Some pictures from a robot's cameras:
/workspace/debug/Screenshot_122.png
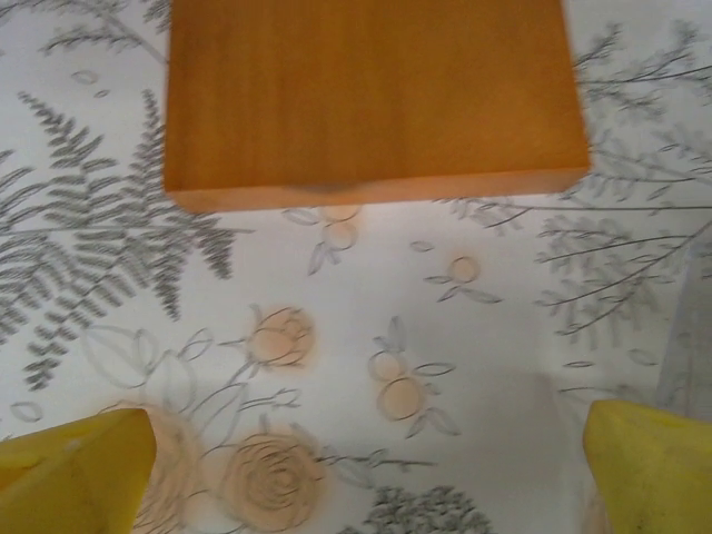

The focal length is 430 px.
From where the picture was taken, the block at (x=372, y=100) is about 124 millimetres away.
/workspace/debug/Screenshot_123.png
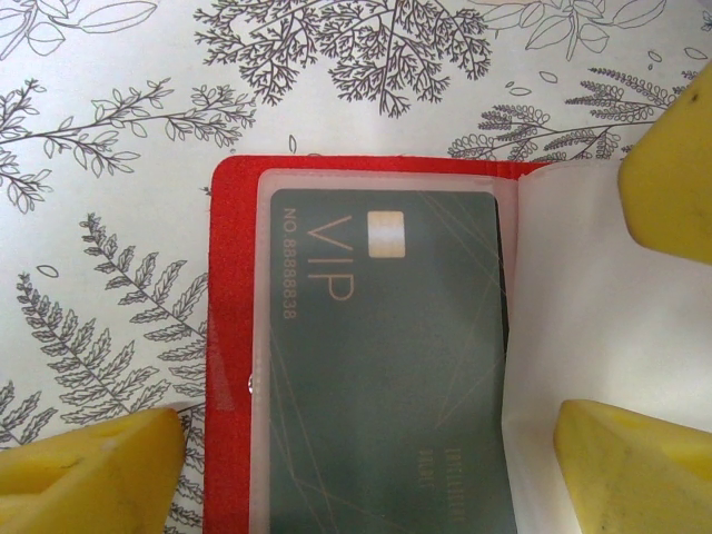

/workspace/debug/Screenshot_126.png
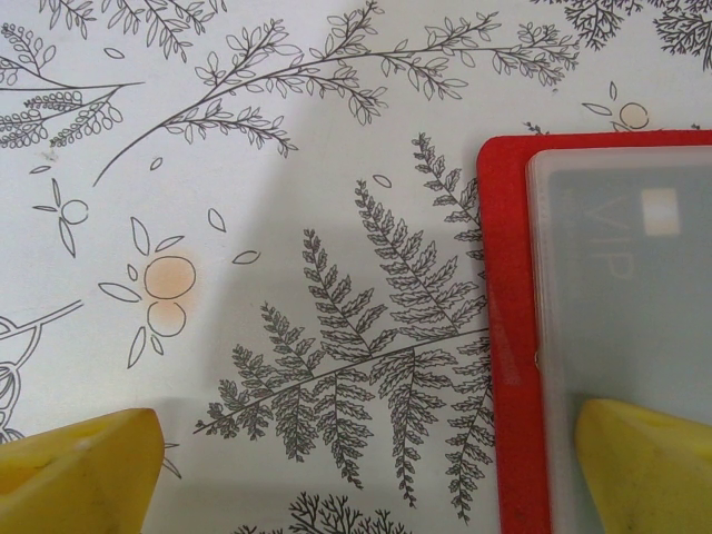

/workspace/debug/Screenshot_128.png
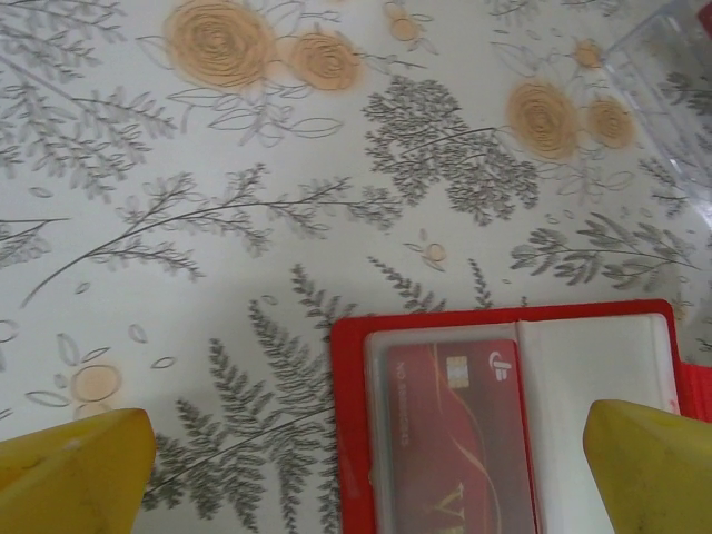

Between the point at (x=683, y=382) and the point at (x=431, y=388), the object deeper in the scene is the point at (x=683, y=382).
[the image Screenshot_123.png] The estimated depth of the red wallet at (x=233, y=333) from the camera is 96 millimetres.
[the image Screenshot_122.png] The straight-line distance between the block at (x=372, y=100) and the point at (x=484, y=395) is 91 millimetres.
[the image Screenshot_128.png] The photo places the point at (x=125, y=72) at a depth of 153 millimetres.
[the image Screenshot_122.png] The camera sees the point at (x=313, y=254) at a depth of 133 millimetres.
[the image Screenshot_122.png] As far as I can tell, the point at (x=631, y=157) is 137 millimetres from the camera.
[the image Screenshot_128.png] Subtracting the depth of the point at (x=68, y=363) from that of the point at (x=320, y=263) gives 29 millimetres.
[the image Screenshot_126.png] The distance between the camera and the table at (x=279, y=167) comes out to 111 millimetres.
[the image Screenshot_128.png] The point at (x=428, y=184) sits 180 millimetres from the camera.
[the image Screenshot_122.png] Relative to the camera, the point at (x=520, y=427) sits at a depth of 122 millimetres.
